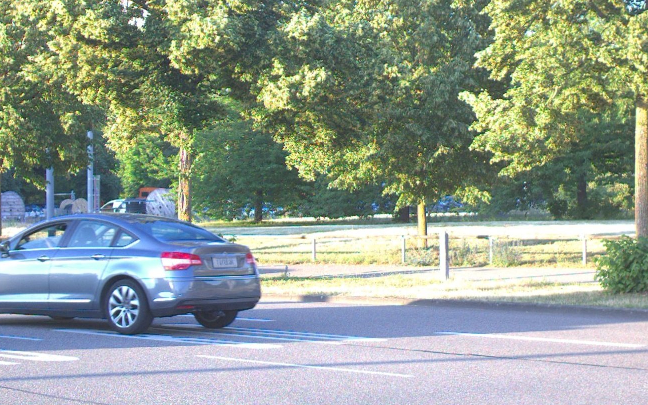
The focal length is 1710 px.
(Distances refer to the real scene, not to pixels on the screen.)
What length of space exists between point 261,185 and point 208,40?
47.1 metres

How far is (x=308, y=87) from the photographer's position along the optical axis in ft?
105

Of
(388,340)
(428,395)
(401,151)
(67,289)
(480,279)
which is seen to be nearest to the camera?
(428,395)

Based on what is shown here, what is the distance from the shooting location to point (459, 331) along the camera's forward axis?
21408 mm

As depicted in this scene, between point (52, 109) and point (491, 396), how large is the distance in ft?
109

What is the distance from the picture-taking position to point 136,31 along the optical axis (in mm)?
31616

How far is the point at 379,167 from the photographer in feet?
130

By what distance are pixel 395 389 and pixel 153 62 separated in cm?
1946

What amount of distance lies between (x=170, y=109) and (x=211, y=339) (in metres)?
16.0

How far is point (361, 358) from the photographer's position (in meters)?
17.5

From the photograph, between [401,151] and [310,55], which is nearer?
[310,55]

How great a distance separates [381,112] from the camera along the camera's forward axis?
3348 cm

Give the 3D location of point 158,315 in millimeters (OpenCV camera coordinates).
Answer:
(-1976, 1337, 20418)

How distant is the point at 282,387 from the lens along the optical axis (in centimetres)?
1445

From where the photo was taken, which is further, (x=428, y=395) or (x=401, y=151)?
(x=401, y=151)

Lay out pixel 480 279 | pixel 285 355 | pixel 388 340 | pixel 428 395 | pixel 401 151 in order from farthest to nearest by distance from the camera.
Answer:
pixel 401 151 → pixel 480 279 → pixel 388 340 → pixel 285 355 → pixel 428 395

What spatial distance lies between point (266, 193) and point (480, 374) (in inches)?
2481

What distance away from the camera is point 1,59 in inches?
1733

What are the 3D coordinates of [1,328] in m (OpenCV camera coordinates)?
(-4.04, 1.57, 21.34)

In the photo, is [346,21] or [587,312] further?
[346,21]

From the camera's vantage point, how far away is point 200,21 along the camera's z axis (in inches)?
1262

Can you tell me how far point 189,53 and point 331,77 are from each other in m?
2.70

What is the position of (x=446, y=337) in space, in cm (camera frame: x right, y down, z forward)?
(145, 160, 2036)
